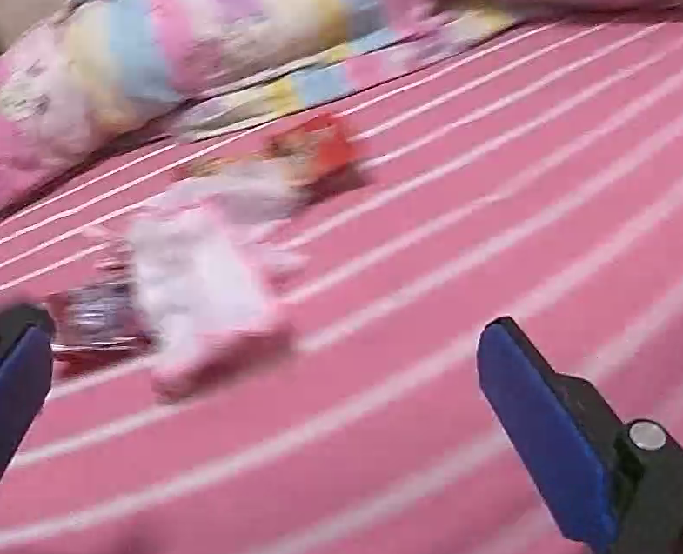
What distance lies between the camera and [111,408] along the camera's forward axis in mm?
372

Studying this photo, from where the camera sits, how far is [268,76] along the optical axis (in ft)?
2.270

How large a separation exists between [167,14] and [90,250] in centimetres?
37.5

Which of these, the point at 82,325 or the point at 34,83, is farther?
the point at 34,83

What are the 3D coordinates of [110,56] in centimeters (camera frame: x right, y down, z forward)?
(-32.3, -30.6, 66.0)

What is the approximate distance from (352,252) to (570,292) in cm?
18.3

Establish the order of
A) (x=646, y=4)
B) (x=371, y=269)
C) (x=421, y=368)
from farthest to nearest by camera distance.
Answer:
(x=646, y=4) > (x=371, y=269) > (x=421, y=368)

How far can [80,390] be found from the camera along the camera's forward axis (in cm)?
39.4

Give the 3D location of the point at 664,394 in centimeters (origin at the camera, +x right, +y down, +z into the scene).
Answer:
(22.1, 8.9, 31.5)

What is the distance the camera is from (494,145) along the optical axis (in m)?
0.513

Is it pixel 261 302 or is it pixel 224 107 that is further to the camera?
pixel 224 107

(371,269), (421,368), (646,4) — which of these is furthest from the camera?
(646,4)

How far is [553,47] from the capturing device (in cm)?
64.8

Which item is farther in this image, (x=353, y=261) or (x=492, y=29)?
(x=492, y=29)

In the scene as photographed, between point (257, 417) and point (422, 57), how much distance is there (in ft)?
1.823

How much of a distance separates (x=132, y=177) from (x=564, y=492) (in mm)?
678

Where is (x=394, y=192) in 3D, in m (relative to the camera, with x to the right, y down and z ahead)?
(0.050, -0.078, 0.499)

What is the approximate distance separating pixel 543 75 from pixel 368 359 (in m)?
0.447

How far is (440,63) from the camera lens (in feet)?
2.277

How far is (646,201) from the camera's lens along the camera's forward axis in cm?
39.1

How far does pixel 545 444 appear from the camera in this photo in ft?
0.319

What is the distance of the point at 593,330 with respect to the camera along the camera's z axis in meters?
0.330

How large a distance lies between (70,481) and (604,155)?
1.698 ft
